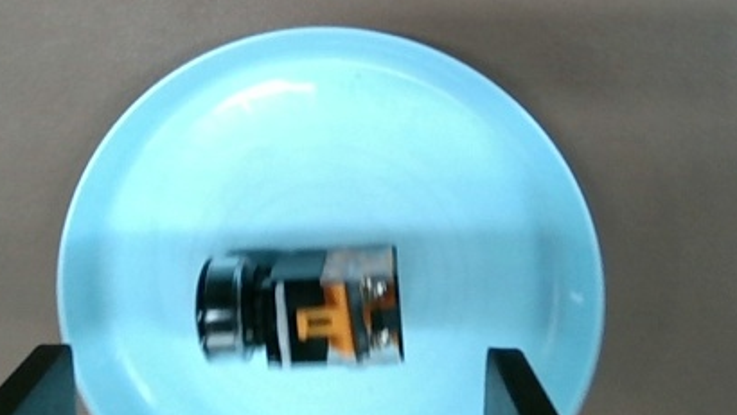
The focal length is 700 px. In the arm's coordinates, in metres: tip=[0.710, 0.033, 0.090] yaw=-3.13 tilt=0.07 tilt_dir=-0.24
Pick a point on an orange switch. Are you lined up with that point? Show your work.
Orange switch: at (306, 317)
Where the gripper would land: (302, 308)
Offset right in the image: about 0.001 m
Offset up in the image: about -0.002 m
Image right, in the arm's axes = (cos(yaw), sin(yaw)) = (cos(-3.13), sin(-3.13)) = (-1.000, -0.012)
Image up, in the arm's axes = (-sin(yaw), cos(yaw)) = (0.012, -1.000)
Move = offset right * image right + offset up * image up = 0.001 * (-1.000, -0.012) + (-0.002) * (0.012, -1.000) = (-0.001, 0.002) m
New position = tip + move = (0.710, 0.033) + (-0.001, 0.002) = (0.709, 0.035) m
Distance to move = sqrt((-0.001)^2 + 0.002^2) = 0.002 m
Lined up (within 0.02 m)? 0.002 < 0.02, so yes
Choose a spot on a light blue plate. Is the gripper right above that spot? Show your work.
Light blue plate: at (337, 115)
Where the gripper would land: (302, 308)
Offset right in the image: about 0.011 m
Offset up in the image: about 0.059 m
Image right, in the arm's axes = (cos(yaw), sin(yaw)) = (cos(-3.13), sin(-3.13)) = (-1.000, -0.012)
Image up, in the arm's axes = (-sin(yaw), cos(yaw)) = (0.012, -1.000)
Move = offset right * image right + offset up * image up = 0.011 * (-1.000, -0.012) + 0.059 * (0.012, -1.000) = (-0.010, -0.059) m
New position = tip + move = (0.710, 0.033) + (-0.010, -0.059) = (0.700, -0.026) m
Distance to move = sqrt((-0.010)^2 + (-0.059)^2) = 0.060 m
Lined up (within 0.02 m)? 0.060 >= 0.02, so no
